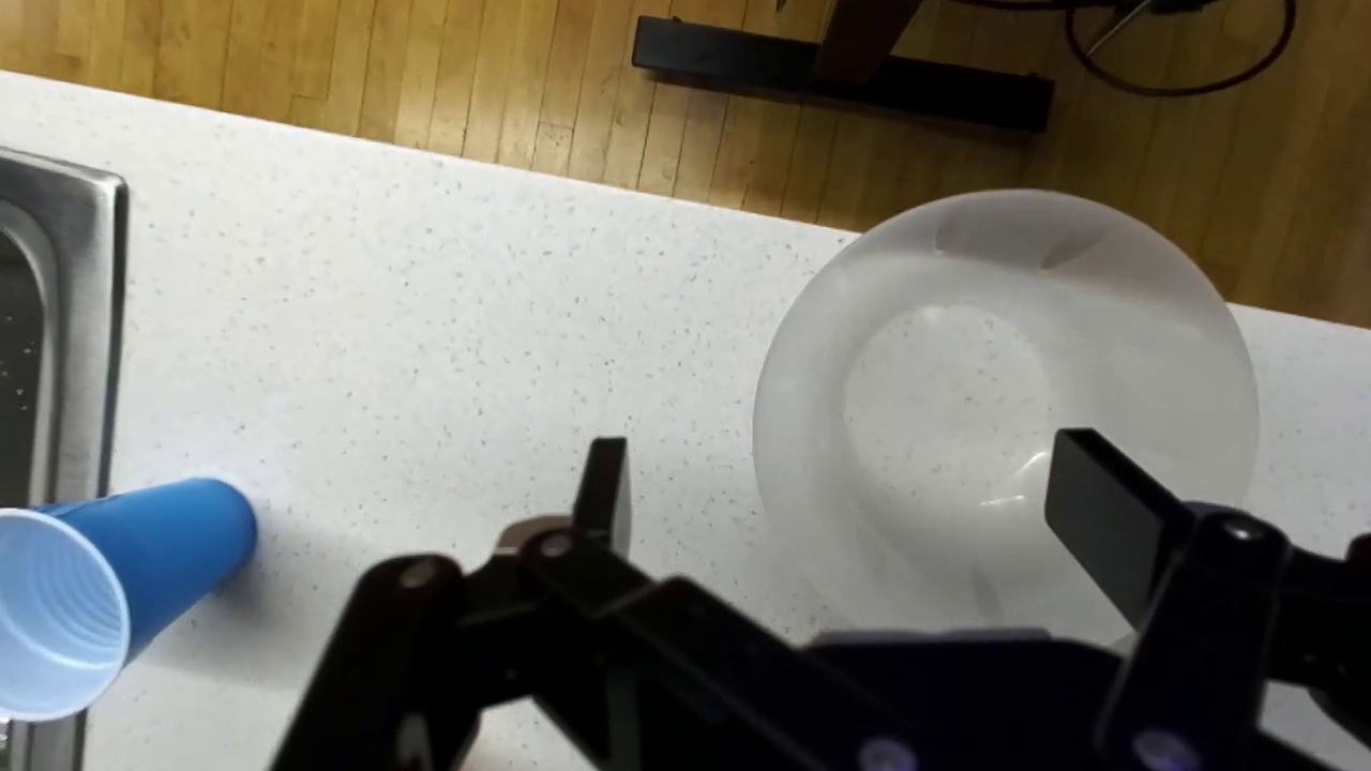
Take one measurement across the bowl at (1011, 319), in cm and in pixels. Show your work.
Real size: about 19.8 cm
Opposite edges: (756, 396), (1256, 429)
Size in the image = sqrt((1256 - 756)^2 + (429 - 396)^2) = 501 px
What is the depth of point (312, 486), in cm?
43.5
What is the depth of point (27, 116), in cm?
42.2
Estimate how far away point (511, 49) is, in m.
1.247
